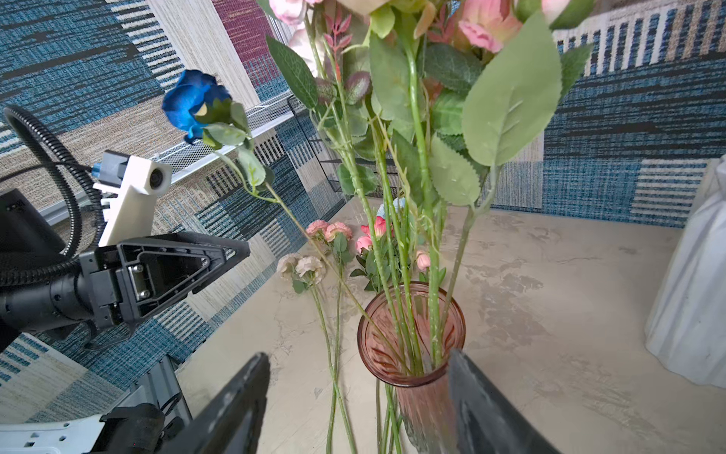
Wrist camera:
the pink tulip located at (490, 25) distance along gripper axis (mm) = 121
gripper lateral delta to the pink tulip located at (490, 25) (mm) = right by 76
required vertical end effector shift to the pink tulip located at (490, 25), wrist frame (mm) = up by 119
